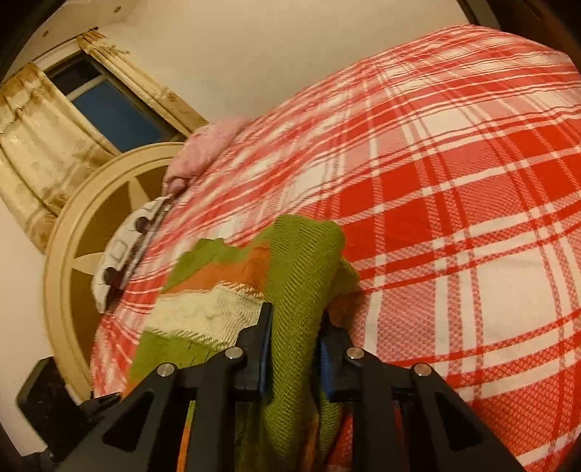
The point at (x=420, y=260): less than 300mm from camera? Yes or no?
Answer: yes
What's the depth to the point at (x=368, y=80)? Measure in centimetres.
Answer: 41cm
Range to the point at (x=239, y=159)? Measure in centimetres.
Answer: 60cm
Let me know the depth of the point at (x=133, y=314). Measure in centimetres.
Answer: 43cm
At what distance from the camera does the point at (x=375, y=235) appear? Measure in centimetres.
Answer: 14cm
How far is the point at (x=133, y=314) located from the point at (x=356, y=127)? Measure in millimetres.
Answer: 600mm
